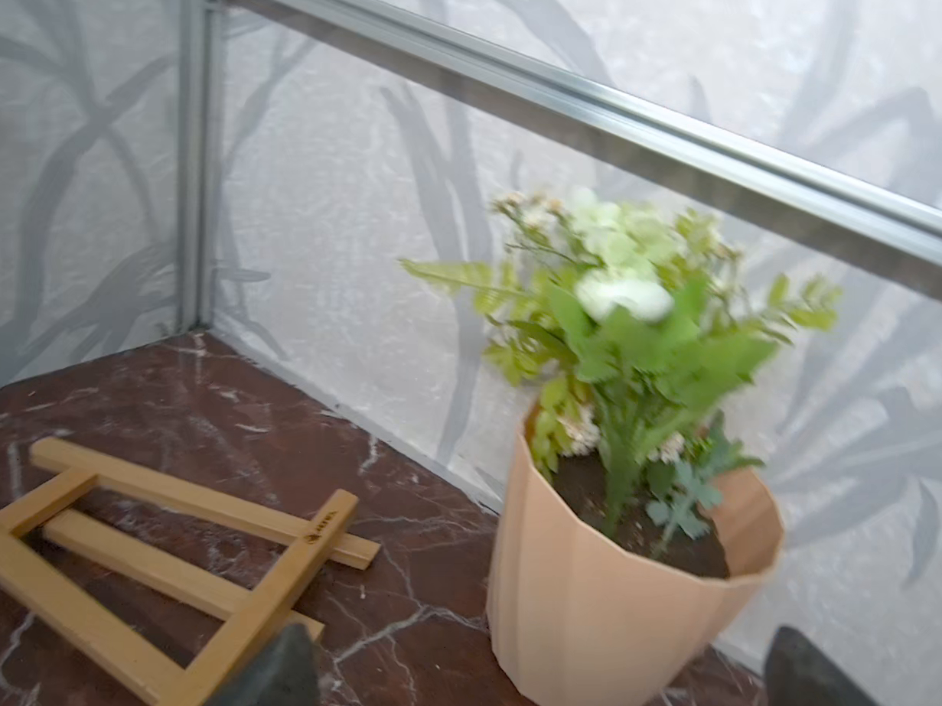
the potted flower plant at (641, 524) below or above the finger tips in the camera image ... above
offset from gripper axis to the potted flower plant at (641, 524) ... right 7.7 cm, down 19.4 cm
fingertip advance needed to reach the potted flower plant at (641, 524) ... 23.4 cm
